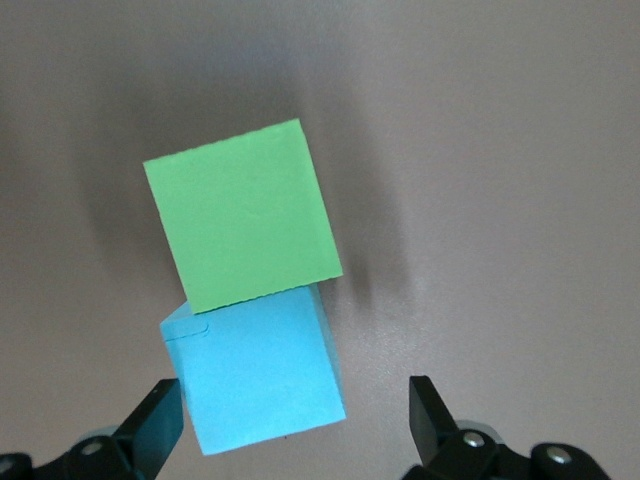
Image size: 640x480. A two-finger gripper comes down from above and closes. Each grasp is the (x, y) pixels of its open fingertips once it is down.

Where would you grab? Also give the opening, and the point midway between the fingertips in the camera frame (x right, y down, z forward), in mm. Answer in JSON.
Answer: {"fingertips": [[164, 304], [359, 252]], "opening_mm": 90, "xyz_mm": [-27, 16, 171]}

